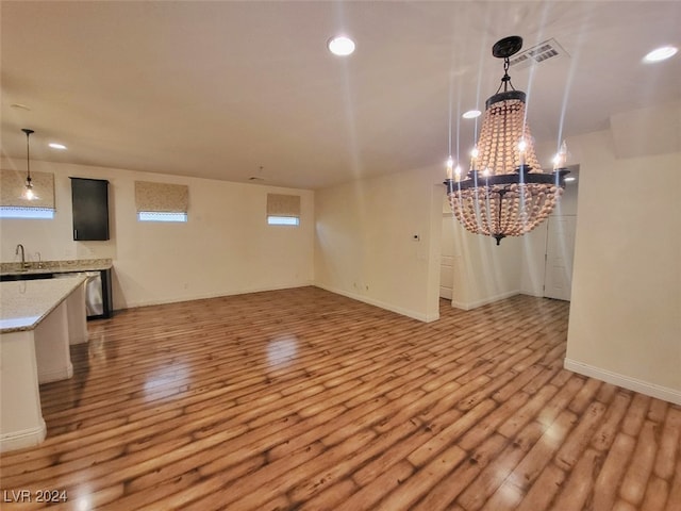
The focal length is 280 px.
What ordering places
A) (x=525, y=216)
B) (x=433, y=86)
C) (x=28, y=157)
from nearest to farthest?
(x=525, y=216), (x=433, y=86), (x=28, y=157)

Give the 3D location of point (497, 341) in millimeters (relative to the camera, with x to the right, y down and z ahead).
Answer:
(2208, 1205, 3936)

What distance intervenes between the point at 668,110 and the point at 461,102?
1.73m

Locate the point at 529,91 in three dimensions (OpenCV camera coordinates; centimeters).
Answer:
(145, -127, 215)

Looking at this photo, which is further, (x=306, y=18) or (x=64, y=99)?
(x=64, y=99)

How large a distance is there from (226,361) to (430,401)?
2245 mm

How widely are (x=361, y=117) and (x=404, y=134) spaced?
0.69 m

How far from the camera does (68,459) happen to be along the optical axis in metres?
1.84

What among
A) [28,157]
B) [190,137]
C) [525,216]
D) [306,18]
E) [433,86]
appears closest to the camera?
[306,18]

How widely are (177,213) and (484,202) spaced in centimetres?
577

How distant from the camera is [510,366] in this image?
3.19 m

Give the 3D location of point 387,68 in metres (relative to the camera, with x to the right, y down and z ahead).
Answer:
(0.31, -1.24, 1.86)

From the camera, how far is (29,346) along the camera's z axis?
1920mm

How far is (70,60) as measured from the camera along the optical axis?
1798 millimetres

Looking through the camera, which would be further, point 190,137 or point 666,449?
point 190,137

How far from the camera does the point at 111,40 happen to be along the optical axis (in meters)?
1.60

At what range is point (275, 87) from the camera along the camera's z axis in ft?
6.93

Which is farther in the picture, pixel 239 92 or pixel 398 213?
pixel 398 213

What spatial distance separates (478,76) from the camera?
1.93 m

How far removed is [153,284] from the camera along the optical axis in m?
5.53

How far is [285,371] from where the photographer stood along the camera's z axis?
119 inches

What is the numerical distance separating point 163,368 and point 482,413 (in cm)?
320

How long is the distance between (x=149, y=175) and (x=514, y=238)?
799 cm
